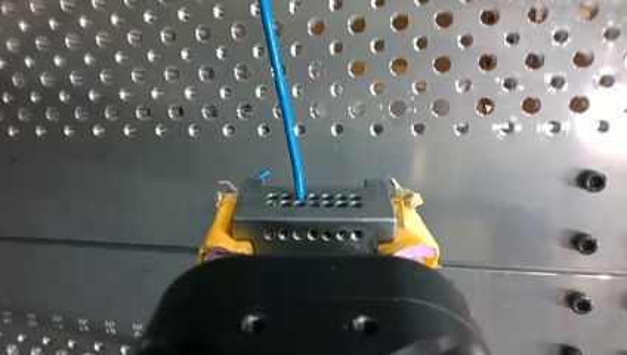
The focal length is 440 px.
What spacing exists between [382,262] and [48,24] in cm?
25.7

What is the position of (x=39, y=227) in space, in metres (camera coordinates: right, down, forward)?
(-0.174, 0.023, 0.282)

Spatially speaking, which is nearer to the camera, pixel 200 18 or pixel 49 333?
pixel 200 18

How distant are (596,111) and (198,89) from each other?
0.194 meters

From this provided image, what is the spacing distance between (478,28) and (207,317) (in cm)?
18.5

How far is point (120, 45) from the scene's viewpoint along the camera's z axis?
0.246 m

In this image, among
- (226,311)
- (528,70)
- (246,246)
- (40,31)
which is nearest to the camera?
(226,311)

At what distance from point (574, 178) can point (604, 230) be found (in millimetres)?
28

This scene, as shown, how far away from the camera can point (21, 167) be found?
0.276 m

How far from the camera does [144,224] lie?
26.4 centimetres

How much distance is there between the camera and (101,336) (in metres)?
0.287

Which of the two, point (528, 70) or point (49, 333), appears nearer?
point (528, 70)

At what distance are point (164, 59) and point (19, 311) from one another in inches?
7.83

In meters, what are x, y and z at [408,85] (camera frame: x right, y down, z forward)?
(0.045, -0.051, 0.216)

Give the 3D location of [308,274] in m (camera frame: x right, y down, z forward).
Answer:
(-0.001, 0.016, 0.085)

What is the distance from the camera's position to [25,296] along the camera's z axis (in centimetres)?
29.4

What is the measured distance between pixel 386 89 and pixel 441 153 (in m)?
0.041

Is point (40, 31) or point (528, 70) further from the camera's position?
point (40, 31)

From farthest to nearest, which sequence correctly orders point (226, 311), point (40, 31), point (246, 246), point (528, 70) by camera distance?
point (40, 31) → point (528, 70) → point (246, 246) → point (226, 311)

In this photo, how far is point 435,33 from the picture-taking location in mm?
209

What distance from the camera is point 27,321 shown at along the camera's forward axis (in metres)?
0.298

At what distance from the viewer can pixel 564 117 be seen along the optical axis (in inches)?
8.00

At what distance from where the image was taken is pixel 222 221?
127mm
